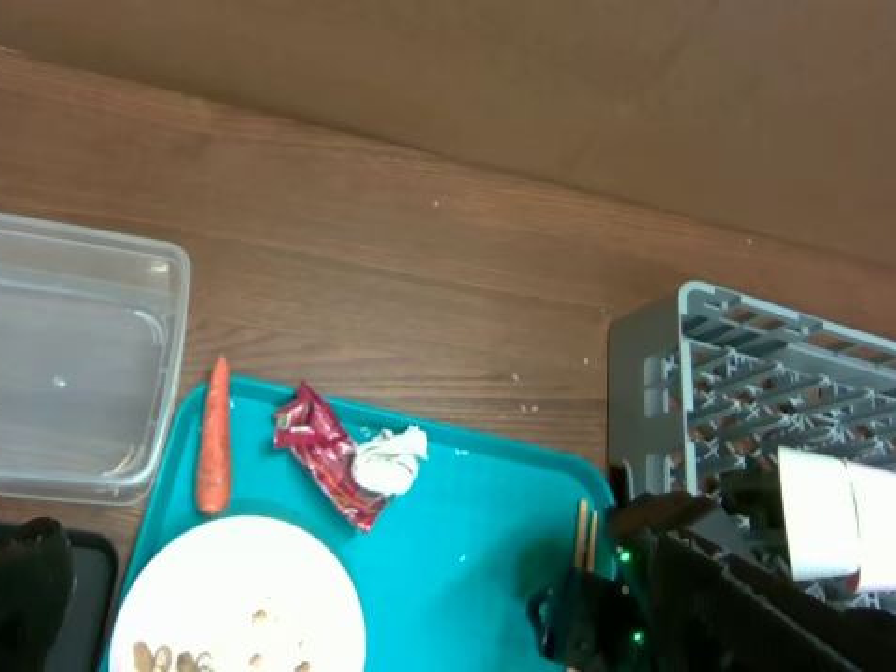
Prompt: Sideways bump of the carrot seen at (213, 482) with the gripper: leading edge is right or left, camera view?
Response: left

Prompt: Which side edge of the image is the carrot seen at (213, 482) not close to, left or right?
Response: right

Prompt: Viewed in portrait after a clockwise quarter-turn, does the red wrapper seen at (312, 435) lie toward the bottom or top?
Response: top

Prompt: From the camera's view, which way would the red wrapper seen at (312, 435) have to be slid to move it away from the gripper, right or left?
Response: left

